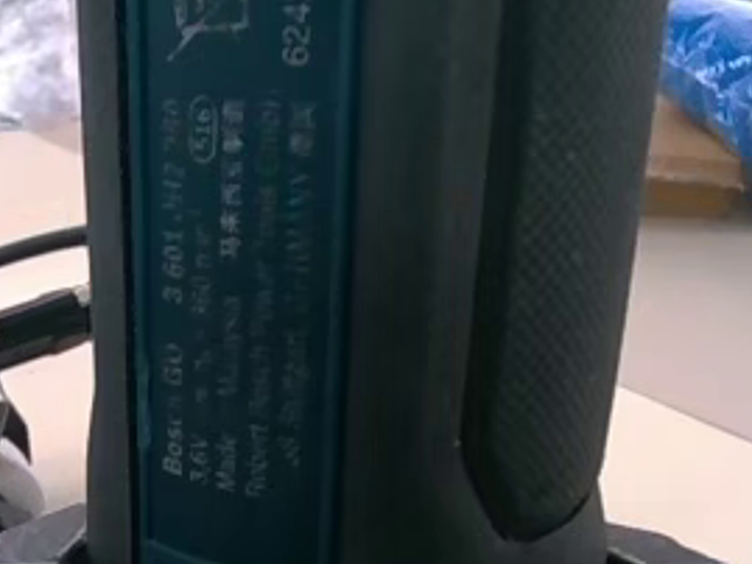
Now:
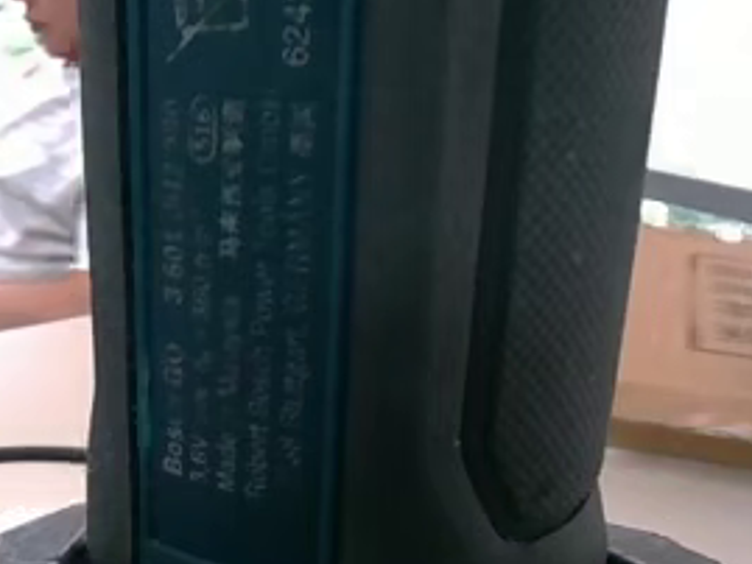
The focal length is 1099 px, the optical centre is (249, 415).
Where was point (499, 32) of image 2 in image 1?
on the gripper
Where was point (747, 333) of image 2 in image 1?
hidden
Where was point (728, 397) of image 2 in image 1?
hidden
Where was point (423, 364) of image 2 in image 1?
on the gripper
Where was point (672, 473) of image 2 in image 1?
hidden
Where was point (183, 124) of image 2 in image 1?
on the gripper
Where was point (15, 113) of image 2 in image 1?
out of view
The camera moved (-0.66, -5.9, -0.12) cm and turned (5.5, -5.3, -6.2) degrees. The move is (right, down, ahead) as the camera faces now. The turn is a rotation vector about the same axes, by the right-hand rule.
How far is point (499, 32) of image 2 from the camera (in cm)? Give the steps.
Same point in image 1: it moves with the camera, so can't triangulate
Depth by eye ≈ 5.8 cm
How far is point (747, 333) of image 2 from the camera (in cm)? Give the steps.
Same point in image 1: hidden, so can't triangulate
Depth by eye ≈ 68.0 cm
